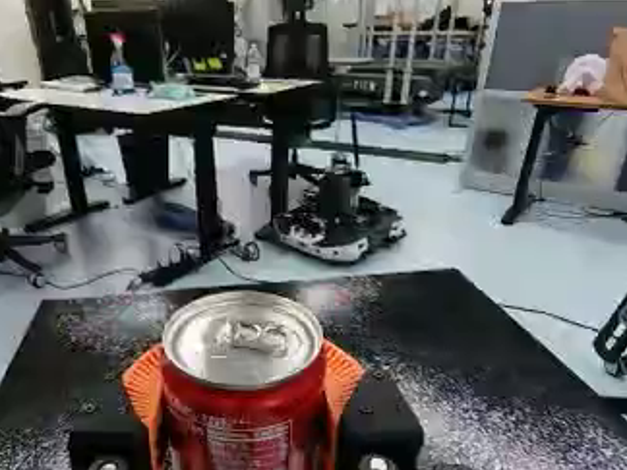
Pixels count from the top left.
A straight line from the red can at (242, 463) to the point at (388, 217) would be 2.52 m long.
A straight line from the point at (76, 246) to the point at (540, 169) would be 3.01 m long.
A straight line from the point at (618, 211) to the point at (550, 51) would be 1.10 m long.
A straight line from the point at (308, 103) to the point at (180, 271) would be 1.03 m long.
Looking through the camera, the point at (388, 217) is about 2.62 m away.
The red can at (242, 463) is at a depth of 0.14 m.
